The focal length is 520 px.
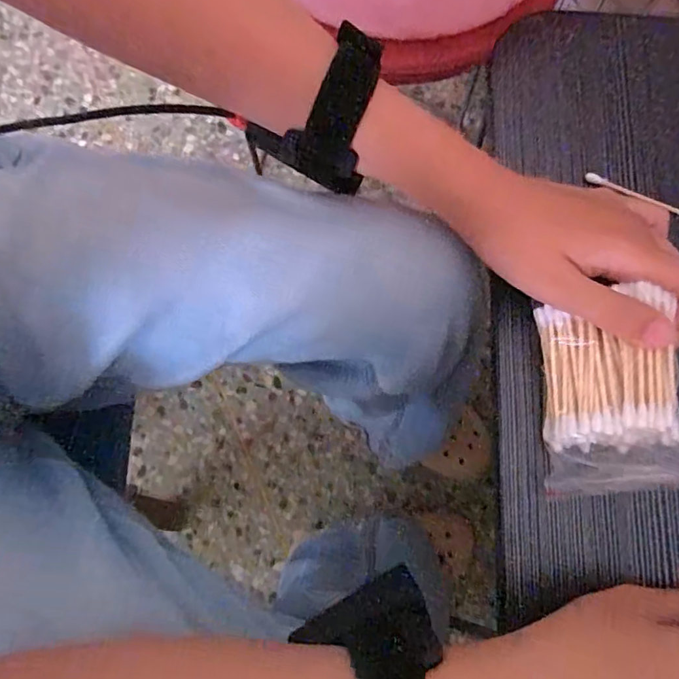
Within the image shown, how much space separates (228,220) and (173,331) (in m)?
0.072

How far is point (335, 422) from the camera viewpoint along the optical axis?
2.421 feet

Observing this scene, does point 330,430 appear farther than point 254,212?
Yes

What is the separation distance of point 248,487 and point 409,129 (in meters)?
0.569

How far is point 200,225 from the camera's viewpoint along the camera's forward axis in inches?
12.34

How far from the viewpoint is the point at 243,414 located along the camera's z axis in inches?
29.20

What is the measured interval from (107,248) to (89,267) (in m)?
0.015

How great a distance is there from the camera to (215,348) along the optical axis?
1.014 feet

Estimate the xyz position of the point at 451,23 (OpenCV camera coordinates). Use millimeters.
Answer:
(80, -219, 372)

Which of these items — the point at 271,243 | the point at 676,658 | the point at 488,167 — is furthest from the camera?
the point at 271,243

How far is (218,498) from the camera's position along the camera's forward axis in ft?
2.370

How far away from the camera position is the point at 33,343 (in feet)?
1.088

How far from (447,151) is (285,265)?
0.338ft

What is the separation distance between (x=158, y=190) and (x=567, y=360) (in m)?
0.254

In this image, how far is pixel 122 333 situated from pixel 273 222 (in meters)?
0.111

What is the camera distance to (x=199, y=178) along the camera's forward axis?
326 millimetres

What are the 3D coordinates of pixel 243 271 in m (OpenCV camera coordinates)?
(-0.052, -0.037, 0.297)

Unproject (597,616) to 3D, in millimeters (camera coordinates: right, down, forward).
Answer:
(106, 114, 200)

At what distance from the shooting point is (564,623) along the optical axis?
0.646 ft

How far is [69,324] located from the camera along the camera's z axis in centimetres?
32.3

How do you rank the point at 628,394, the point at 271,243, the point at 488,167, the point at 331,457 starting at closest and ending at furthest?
the point at 628,394 < the point at 488,167 < the point at 271,243 < the point at 331,457

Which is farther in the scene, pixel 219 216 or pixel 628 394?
pixel 219 216

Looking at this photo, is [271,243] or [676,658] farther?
[271,243]
